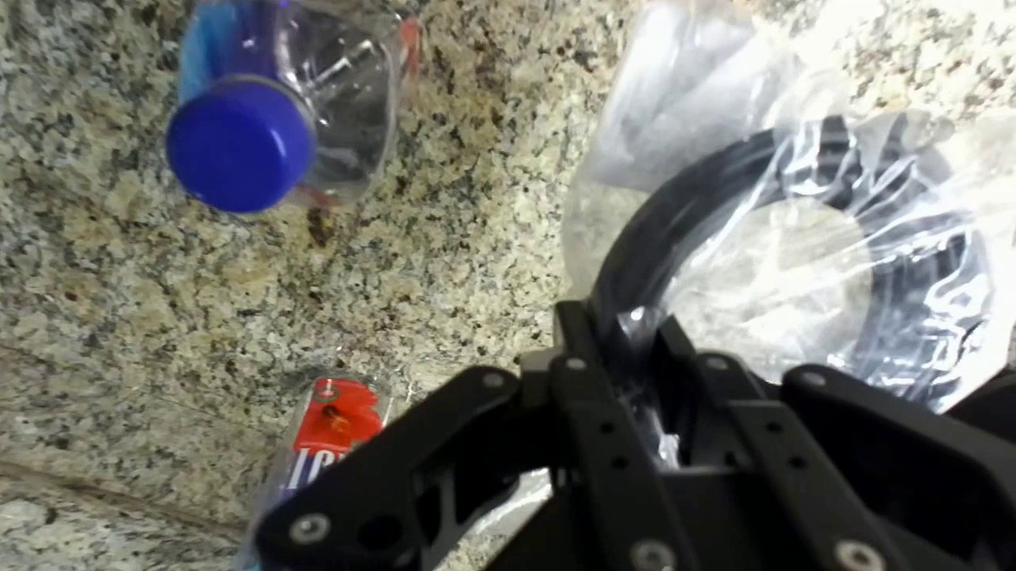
Measured from the camera, the blue cap is 135 millimetres away.
For the blue cap, the width is 34 millimetres.
